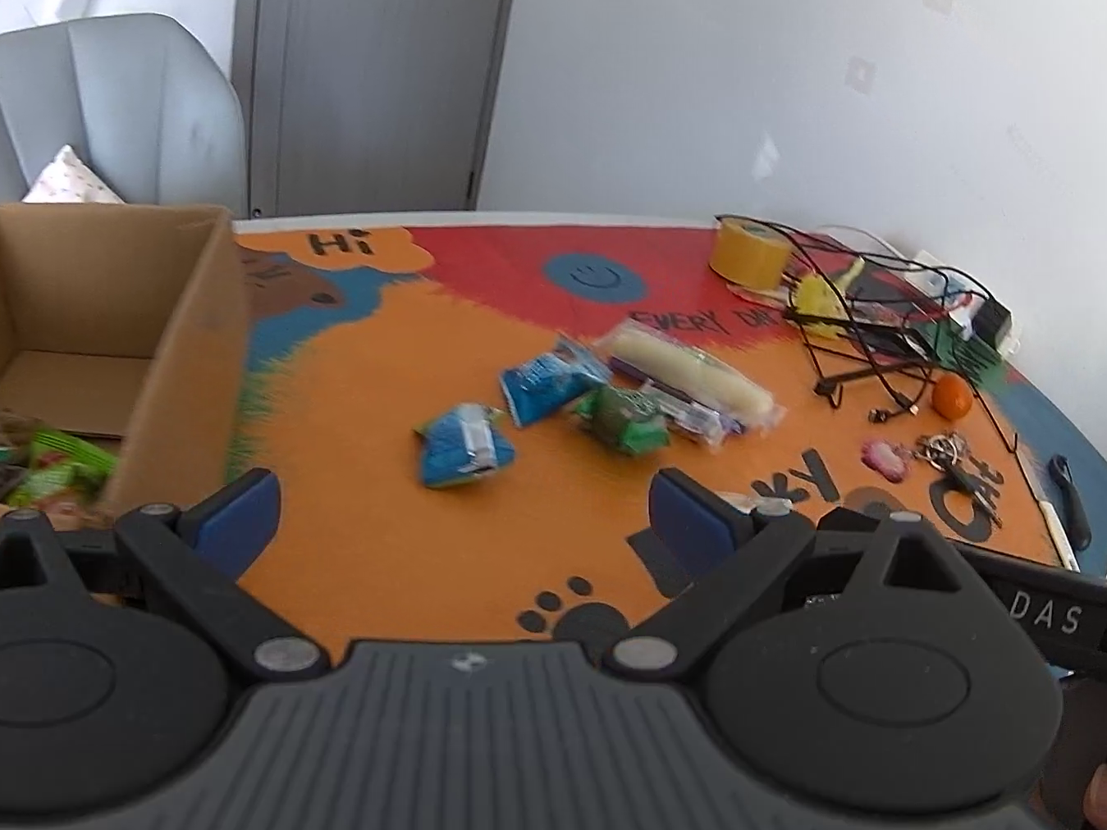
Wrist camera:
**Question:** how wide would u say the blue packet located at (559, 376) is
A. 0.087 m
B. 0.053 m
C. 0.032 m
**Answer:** C.

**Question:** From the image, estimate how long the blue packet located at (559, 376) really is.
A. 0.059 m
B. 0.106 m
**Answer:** A.

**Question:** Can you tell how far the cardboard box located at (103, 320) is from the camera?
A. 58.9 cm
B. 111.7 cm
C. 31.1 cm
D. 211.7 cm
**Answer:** C.

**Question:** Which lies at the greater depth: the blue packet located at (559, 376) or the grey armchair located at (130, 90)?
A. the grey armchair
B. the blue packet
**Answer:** A.

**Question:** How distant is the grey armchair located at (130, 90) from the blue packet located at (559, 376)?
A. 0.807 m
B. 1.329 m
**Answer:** A.

